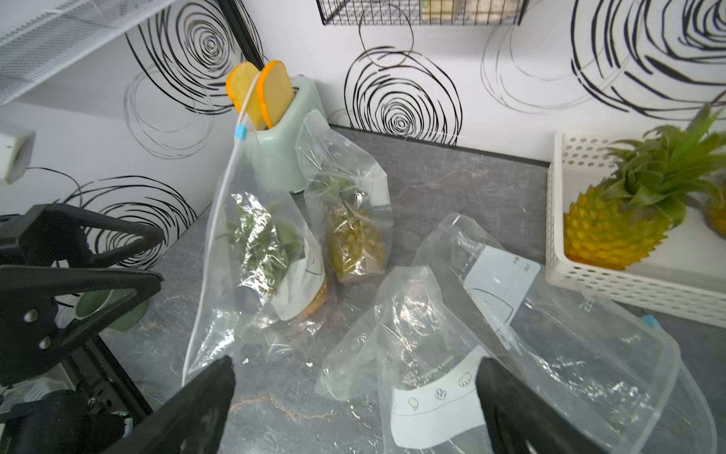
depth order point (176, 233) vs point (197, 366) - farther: Point (176, 233)
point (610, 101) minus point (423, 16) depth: 11.2 centimetres
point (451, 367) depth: 23.6 centimetres
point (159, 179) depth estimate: 63.1 centimetres
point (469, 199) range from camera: 51.0 centimetres
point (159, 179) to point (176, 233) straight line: 14.5 centimetres
